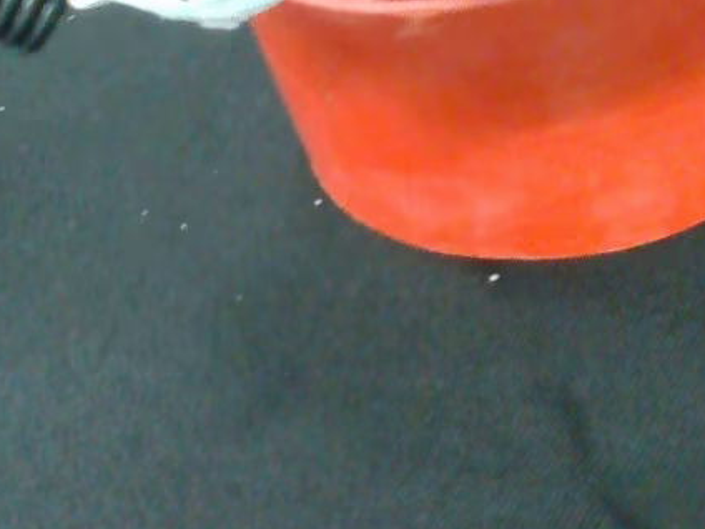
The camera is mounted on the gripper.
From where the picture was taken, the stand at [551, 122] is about 13.8 cm away.
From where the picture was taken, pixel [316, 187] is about 18.8 cm away.
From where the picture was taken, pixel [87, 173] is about 20.7 cm away.
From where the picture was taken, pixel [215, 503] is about 15.2 cm away.
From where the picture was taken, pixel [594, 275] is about 16.0 cm away.
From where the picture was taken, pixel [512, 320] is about 15.9 cm away.
